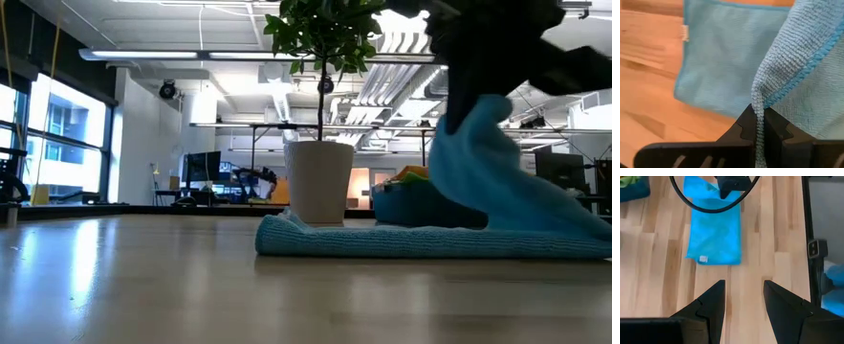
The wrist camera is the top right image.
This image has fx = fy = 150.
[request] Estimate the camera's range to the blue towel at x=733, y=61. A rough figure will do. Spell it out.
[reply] twenty centimetres
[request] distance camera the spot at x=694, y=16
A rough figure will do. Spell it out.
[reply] twenty-two centimetres
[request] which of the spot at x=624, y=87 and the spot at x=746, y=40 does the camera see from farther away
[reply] the spot at x=624, y=87
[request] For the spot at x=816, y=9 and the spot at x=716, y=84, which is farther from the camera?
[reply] the spot at x=716, y=84
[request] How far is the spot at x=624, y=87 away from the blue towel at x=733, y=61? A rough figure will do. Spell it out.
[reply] twenty-five centimetres
